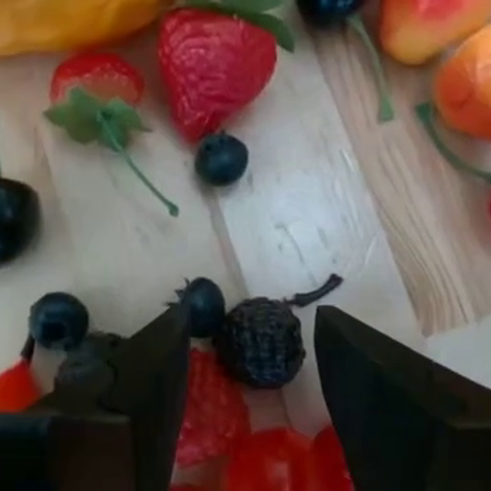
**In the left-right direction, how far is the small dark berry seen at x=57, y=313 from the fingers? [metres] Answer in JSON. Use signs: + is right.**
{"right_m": -0.050}

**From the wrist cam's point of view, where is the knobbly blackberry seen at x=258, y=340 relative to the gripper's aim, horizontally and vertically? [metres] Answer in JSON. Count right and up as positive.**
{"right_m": 0.001, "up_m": -0.005}

